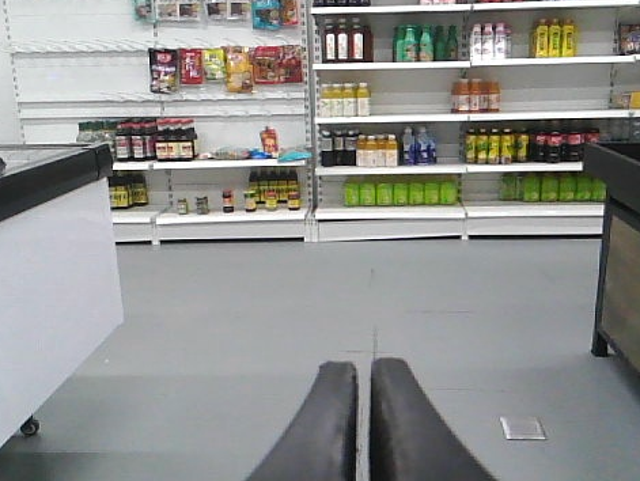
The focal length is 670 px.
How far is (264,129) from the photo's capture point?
4168mm

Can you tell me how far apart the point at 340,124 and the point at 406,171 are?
51.2cm

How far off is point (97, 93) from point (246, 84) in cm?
92.9

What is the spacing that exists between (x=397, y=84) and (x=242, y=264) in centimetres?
145.7

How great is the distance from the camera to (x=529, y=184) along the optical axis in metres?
3.976

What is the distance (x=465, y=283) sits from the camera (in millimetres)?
3141

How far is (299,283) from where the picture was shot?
10.616ft

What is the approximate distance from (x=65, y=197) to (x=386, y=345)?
1.306m

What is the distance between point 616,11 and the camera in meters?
3.830

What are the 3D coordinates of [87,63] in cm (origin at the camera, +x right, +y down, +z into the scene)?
(-140.4, -107.7, 418.3)

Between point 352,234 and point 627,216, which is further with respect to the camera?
point 352,234

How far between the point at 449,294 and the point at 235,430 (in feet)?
4.468

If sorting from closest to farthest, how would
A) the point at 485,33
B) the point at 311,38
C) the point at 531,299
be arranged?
the point at 531,299 → the point at 485,33 → the point at 311,38

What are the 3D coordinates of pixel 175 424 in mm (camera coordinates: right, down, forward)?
(-426, 547, 2026)

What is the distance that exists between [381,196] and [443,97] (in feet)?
2.346

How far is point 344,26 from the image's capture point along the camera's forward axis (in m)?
3.792

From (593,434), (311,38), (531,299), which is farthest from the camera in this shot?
(311,38)

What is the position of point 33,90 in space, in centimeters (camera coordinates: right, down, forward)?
(-175.5, -92.3, 425.8)

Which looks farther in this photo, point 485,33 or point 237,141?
point 237,141

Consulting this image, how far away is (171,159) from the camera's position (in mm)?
4008

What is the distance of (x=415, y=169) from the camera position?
152.69 inches

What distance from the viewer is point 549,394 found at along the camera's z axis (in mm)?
2090

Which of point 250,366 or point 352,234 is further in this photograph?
point 352,234
